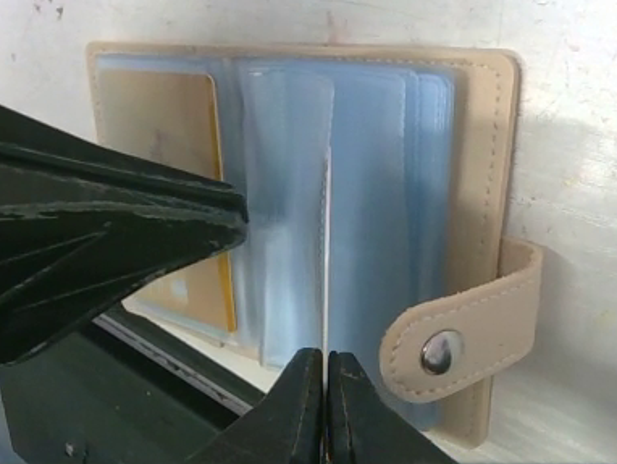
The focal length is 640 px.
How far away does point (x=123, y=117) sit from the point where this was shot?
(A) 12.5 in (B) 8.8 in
B
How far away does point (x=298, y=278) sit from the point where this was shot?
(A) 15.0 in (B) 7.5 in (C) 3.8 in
B
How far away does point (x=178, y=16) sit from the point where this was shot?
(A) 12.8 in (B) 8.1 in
B
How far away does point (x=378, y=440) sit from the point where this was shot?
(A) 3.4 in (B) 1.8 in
A
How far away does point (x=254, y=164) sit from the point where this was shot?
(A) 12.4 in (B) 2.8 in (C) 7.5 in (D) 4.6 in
C
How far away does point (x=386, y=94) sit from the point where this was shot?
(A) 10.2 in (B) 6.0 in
B
